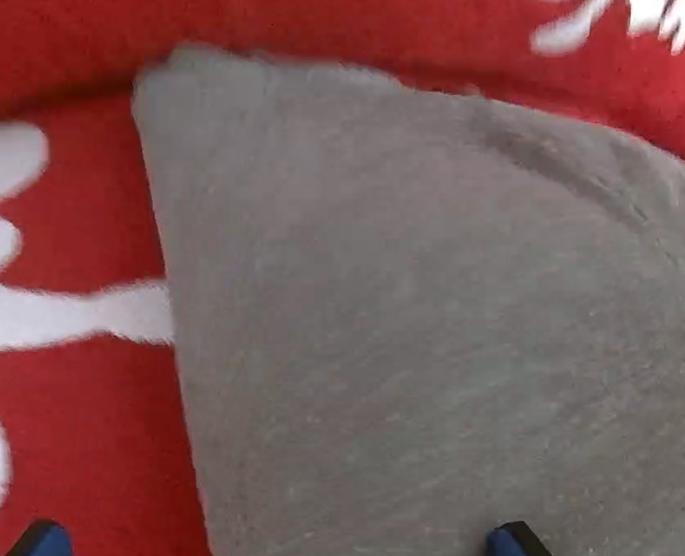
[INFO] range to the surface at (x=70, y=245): 6.1 in
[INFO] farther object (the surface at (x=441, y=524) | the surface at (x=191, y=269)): the surface at (x=191, y=269)
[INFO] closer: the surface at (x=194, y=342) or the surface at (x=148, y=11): the surface at (x=194, y=342)
